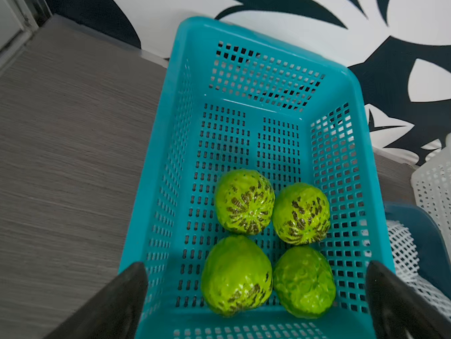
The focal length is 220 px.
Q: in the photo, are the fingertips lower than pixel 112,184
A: Yes.
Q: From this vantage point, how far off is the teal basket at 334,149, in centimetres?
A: 33.3 cm.
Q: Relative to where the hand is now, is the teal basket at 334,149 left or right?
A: Right.
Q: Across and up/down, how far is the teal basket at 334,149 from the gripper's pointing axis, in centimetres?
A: Right 12.4 cm / down 6.4 cm.
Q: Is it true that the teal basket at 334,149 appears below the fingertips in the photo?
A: No.
